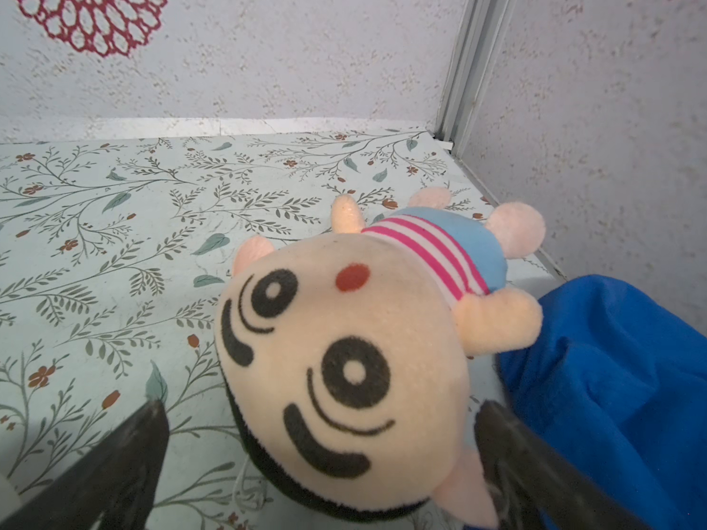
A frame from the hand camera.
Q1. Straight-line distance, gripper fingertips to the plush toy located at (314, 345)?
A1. 2.3cm

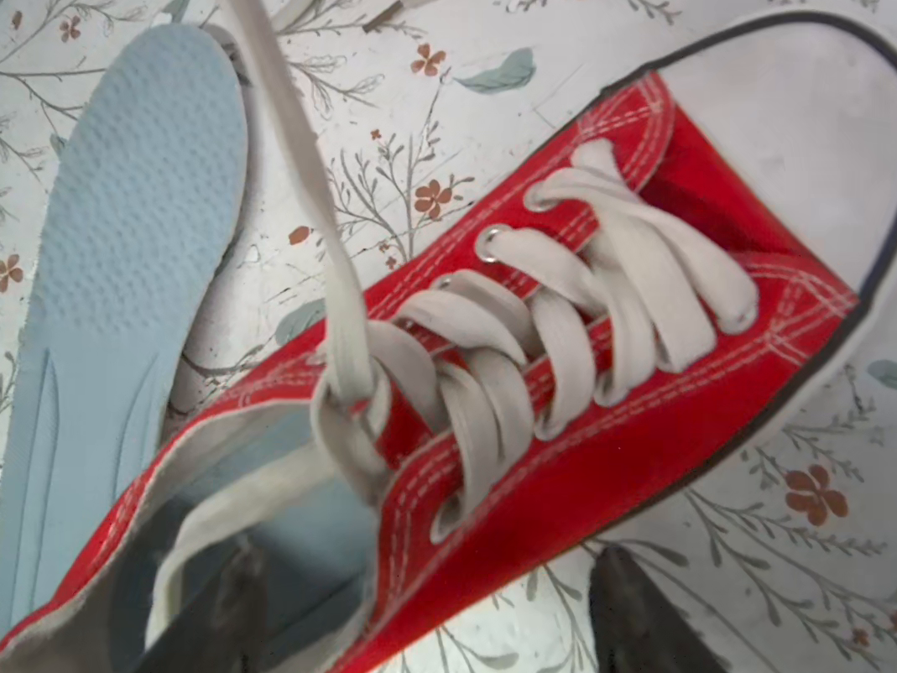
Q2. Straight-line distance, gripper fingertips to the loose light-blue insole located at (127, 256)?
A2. 16.7cm

